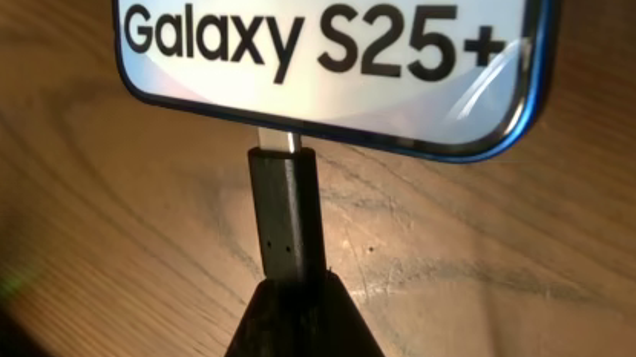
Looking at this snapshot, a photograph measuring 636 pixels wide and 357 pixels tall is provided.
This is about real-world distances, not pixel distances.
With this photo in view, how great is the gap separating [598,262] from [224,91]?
0.18 metres

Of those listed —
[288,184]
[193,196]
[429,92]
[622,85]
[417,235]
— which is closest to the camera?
[429,92]

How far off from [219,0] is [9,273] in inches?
12.48

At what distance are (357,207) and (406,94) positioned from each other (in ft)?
0.55

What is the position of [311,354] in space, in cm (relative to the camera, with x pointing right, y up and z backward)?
(-0.1, -2.4, -7.0)

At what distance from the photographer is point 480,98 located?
62 mm

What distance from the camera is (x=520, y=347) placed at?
21.9 cm

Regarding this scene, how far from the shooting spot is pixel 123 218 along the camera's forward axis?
0.28m

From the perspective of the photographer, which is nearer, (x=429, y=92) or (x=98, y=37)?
(x=429, y=92)

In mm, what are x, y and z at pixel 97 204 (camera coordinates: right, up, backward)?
(-128, -15, -281)

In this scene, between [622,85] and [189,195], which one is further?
[189,195]

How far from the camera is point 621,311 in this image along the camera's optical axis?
204mm

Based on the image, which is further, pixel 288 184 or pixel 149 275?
pixel 149 275

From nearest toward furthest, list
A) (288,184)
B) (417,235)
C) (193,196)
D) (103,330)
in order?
(288,184) < (417,235) < (193,196) < (103,330)

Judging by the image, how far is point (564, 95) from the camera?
0.644 ft

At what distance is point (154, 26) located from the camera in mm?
80

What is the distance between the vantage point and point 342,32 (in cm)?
6.7

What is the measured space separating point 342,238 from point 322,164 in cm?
3.6

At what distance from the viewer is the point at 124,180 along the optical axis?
0.892 ft

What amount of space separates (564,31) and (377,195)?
0.10 meters

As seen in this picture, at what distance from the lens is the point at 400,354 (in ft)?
0.78

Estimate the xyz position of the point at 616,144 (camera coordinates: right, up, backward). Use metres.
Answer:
(0.113, 0.013, -0.194)

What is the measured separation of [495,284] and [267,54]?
0.18 m
